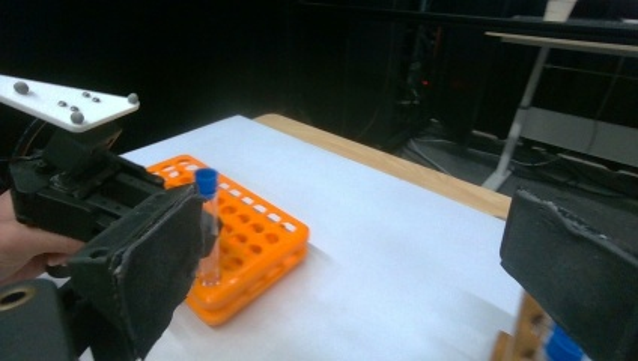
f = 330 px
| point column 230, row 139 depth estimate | 61.8 cm |
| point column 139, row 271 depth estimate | 6.2 cm |
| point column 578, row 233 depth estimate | 6.7 cm |
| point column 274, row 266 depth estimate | 30.2 cm |
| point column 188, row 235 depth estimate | 8.1 cm |
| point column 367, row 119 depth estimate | 165.9 cm |
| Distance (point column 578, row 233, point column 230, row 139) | 59.9 cm |
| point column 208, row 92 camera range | 131.7 cm |
